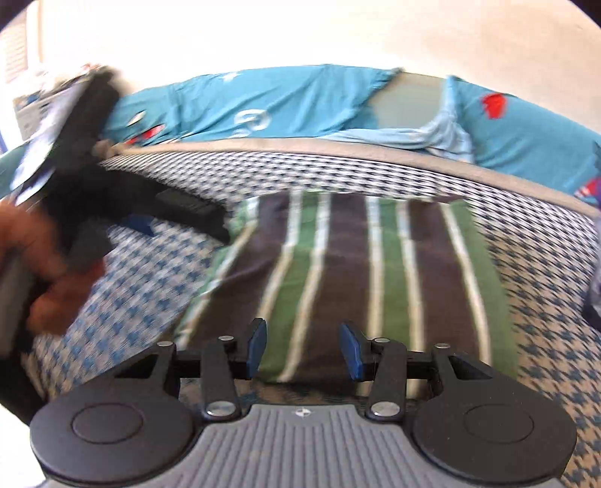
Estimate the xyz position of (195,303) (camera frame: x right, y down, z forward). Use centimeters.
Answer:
(-8.1, 3.3, 20.0)

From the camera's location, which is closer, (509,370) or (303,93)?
(509,370)

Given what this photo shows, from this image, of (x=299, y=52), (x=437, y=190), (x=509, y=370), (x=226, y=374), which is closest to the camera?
(x=226, y=374)

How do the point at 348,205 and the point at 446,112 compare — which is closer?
the point at 348,205

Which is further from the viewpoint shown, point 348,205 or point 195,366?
point 348,205

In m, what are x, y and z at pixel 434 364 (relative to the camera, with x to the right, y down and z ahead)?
(0.040, 0.032, 0.075)

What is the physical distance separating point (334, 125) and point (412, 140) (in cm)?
14.7

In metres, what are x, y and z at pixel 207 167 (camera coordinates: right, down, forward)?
(-0.174, -0.168, 0.469)

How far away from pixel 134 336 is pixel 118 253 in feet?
0.48

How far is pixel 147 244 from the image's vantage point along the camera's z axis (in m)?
0.30

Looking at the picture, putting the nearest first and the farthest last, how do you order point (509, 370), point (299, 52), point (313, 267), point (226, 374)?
point (226, 374)
point (509, 370)
point (313, 267)
point (299, 52)

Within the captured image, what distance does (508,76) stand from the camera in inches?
14.13

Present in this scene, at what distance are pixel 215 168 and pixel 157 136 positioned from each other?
12.47 inches

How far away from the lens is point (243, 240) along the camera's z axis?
26.3 cm

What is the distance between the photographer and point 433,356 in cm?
8.0

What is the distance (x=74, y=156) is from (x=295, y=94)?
1.545 feet

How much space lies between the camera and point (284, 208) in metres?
0.28

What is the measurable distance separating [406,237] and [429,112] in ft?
1.07

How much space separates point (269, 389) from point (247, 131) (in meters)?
0.52

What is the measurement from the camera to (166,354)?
0.08 metres

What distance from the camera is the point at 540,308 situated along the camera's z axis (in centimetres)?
19.2

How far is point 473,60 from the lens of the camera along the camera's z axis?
377mm

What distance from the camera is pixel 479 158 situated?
0.40 m
